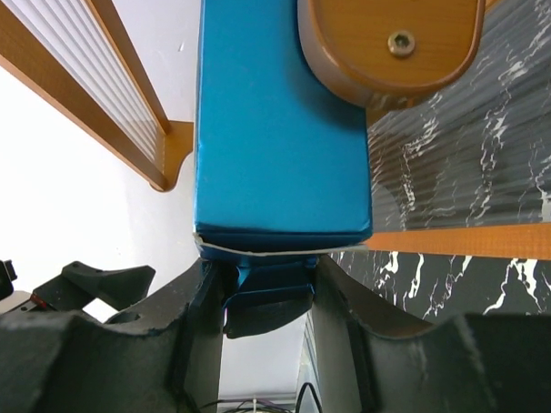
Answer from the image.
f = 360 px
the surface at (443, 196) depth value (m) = 0.317
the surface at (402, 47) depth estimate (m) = 0.077
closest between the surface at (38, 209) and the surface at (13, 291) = surface at (13, 291)
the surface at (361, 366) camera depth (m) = 0.057
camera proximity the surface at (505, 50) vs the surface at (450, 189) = surface at (505, 50)
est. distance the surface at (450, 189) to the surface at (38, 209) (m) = 0.687
